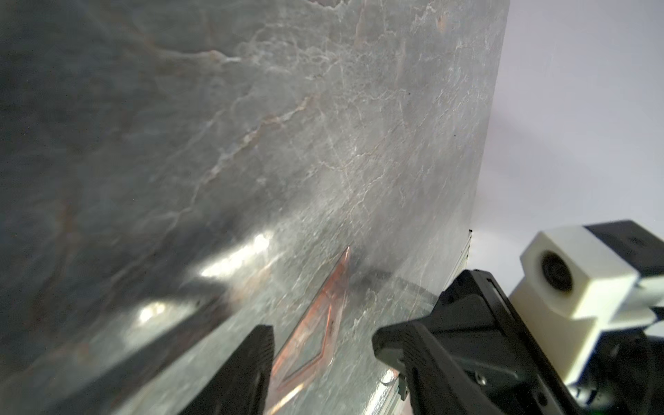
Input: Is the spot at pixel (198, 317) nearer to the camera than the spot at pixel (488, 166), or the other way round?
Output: the spot at pixel (198, 317)
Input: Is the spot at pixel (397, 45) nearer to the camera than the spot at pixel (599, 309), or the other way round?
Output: the spot at pixel (599, 309)
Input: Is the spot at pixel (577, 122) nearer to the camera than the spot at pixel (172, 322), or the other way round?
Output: the spot at pixel (172, 322)
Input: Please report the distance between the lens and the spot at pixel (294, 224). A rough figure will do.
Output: 5 inches
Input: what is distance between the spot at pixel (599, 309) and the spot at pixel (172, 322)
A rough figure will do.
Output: 7 inches
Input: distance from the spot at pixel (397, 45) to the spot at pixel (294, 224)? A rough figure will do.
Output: 5 inches
